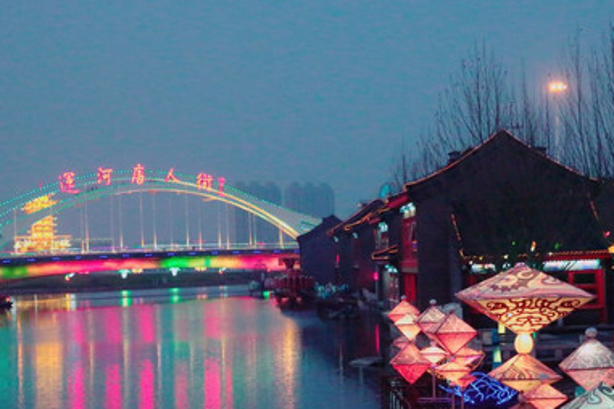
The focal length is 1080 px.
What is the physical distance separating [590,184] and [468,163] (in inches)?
238

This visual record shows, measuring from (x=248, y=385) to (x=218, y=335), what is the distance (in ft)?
75.6

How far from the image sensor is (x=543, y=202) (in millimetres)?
40470

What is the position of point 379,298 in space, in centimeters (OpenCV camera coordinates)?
(502, 652, 7419)

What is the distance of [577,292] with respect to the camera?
66.5 ft

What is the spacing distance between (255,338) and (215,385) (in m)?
19.0

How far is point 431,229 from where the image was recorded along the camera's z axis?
5123 cm

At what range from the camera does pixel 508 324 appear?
21131 mm

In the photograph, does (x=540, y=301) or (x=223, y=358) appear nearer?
(x=540, y=301)

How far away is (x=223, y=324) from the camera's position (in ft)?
225

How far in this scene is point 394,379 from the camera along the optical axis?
110 feet

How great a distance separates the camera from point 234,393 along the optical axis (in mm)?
33663

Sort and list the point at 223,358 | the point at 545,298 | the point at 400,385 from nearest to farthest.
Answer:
1. the point at 545,298
2. the point at 400,385
3. the point at 223,358

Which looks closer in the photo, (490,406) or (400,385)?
(490,406)

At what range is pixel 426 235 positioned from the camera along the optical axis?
2020 inches

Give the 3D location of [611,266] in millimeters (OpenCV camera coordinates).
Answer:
(13322, 2705, 46613)

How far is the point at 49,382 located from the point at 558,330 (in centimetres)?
2028

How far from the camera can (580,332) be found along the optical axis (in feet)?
145

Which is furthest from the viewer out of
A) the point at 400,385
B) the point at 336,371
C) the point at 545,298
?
the point at 336,371

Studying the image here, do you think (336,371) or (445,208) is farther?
(445,208)

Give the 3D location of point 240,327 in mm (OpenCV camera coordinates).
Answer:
(-3964, 7403, 64588)

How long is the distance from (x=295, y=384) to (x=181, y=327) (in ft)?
108

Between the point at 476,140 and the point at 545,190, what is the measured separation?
27.9 feet
